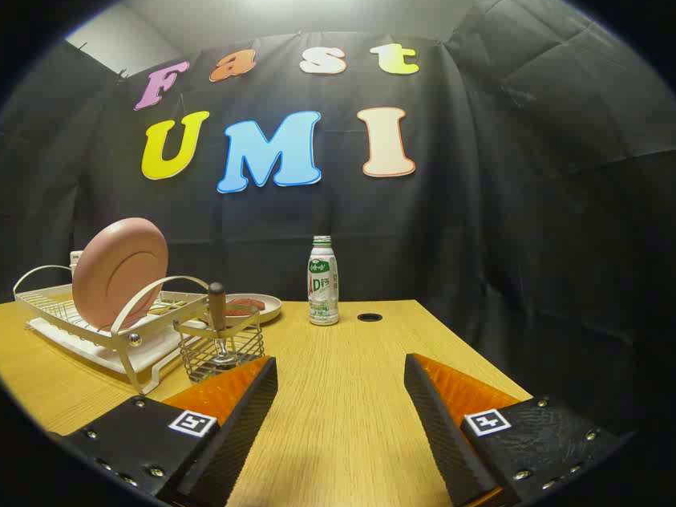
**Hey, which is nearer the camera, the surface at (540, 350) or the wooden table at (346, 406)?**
wooden table at (346, 406)

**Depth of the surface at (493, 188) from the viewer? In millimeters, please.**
677

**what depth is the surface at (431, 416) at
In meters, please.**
0.088

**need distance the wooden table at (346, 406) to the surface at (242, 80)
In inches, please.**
45.9

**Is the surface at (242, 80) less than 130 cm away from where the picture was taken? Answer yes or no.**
Yes.

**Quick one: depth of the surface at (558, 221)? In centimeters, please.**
45.5

